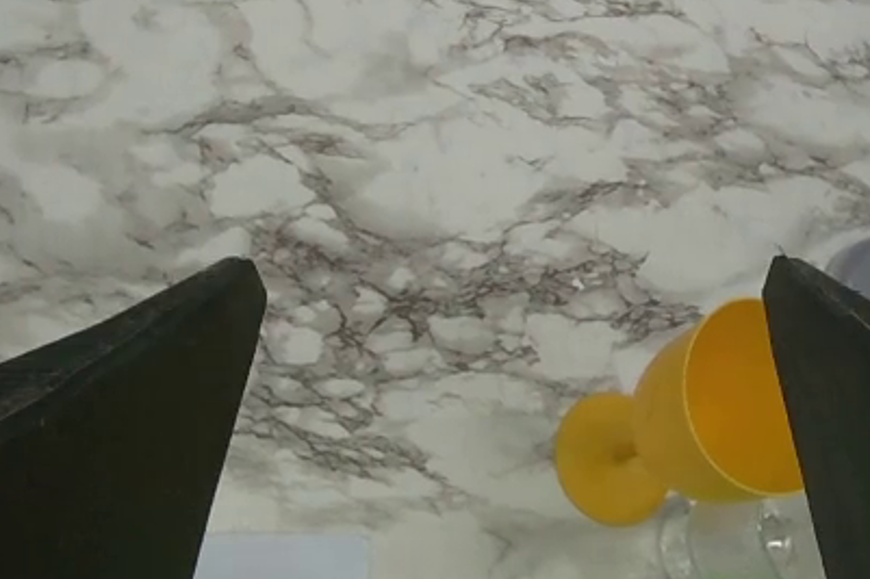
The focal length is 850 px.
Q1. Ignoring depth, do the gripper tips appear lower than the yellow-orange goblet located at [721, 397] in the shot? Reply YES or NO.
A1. NO.

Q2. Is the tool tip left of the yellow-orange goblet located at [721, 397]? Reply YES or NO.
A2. YES

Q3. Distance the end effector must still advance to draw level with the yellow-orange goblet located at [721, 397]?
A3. Moving straight along its axis, the tool tip reaches the level of the yellow-orange goblet located at [721, 397] after 99 mm.

